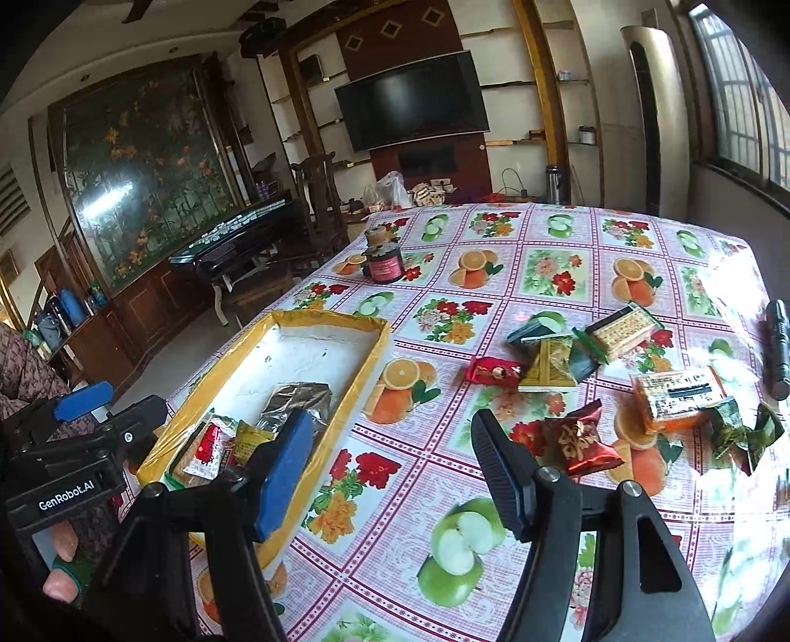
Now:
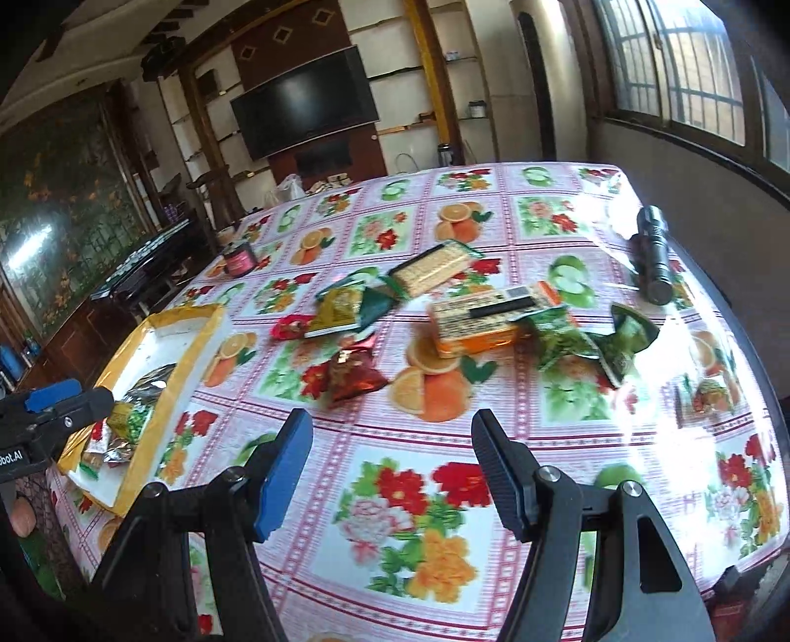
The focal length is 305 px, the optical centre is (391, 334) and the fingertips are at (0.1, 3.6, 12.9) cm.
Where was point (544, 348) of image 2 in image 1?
[722, 439]
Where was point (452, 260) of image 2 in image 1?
[642, 329]
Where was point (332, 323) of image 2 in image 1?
[549, 381]
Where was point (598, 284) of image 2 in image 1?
[741, 374]
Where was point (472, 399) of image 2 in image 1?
[667, 477]
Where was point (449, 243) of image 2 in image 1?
[635, 307]
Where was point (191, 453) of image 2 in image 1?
[363, 507]
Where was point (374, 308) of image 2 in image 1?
[578, 367]
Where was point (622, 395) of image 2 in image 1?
[751, 481]
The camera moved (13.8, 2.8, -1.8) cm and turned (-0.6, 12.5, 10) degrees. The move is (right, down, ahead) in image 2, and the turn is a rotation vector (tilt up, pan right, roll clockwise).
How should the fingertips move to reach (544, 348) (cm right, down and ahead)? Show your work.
Same point in image 1: (722, 439)
Lens distortion: too large to triangulate
Depth by eye ≈ 18.9 cm
Right of the camera ≈ 10.4 cm
Down from the camera ≈ 1.0 cm
From the fingertips = (right, down, depth) − fingertips = (10.4, 1.0, 18.9) − (0.1, 3.6, 12.9) = (10.3, -2.6, 6.0) cm
Would closing now pinch that exact spot? no
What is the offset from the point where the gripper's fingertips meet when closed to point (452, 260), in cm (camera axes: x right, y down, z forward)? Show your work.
Same point in image 1: (642, 329)
Lens distortion: too large to triangulate
Depth by eye ≈ 31.1 cm
Right of the camera ≈ 6.4 cm
Down from the camera ≈ -7.7 cm
From the fingertips = (right, down, depth) − fingertips = (6.4, -7.7, 31.1) − (0.1, 3.6, 12.9) = (6.3, -11.3, 18.2) cm
Would closing now pinch that exact spot? no
